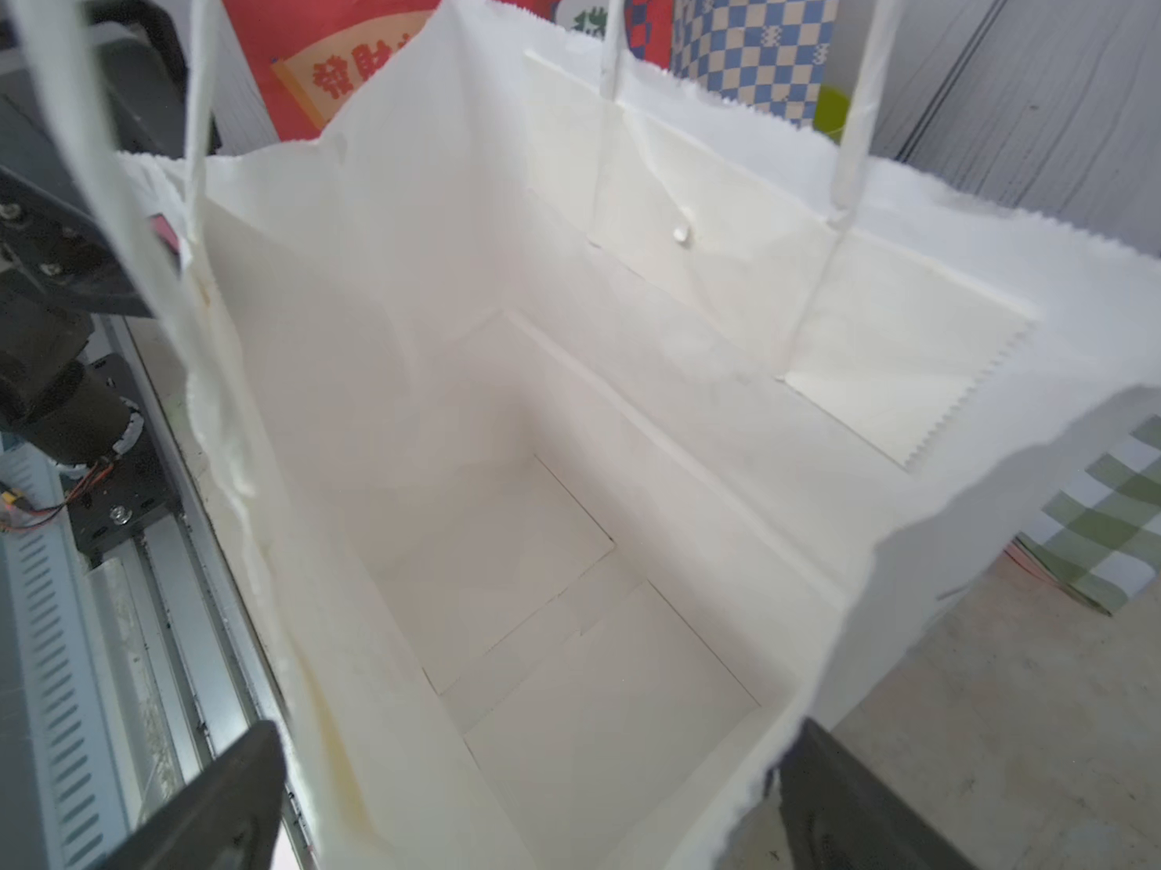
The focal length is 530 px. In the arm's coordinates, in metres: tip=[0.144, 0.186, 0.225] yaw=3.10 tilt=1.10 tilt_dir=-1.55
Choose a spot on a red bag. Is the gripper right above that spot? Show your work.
Red bag: at (323, 23)
Going straight down, the gripper lands at: (583, 803)
Offset right in the image ≈ -0.096 m
Offset up in the image ≈ 0.255 m
Image right, in the arm's axes = (cos(yaw), sin(yaw)) = (cos(3.10), sin(3.10)) = (-0.999, 0.042)
Image up, in the arm's axes = (-sin(yaw), cos(yaw)) = (-0.042, -0.999)
Move = offset right · image right + offset up · image up = -0.096 · (-0.999, 0.042) + 0.255 · (-0.042, -0.999) = (0.085, -0.259) m
Goal = tip + move = (0.144, 0.186) + (0.085, -0.259) = (0.229, -0.073) m
Distance to move = √(0.085² + (-0.259)²) = 0.273 m
Lined up (within 0.02 m)? 0.273 ≥ 0.02, so no
